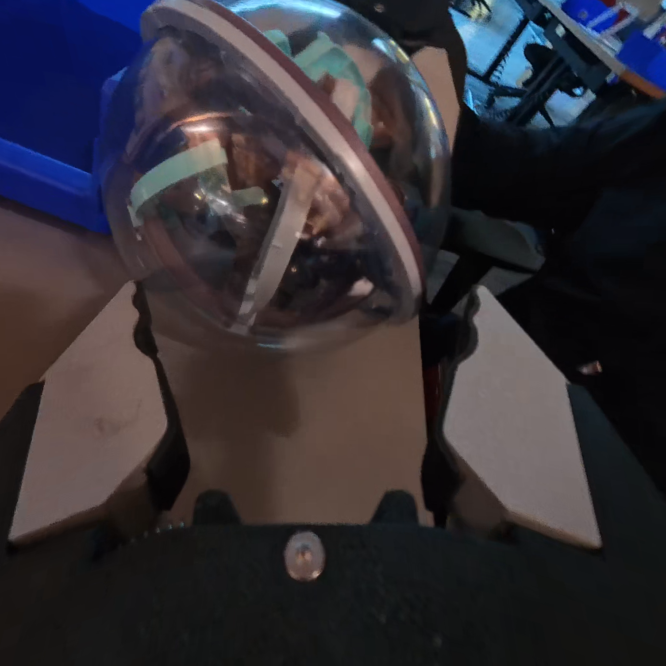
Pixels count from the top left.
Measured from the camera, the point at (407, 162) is 11.9 cm away.
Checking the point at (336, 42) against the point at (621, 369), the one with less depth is the point at (336, 42).
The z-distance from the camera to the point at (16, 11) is 27.1 cm.
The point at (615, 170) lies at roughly 35.8 cm from the camera.
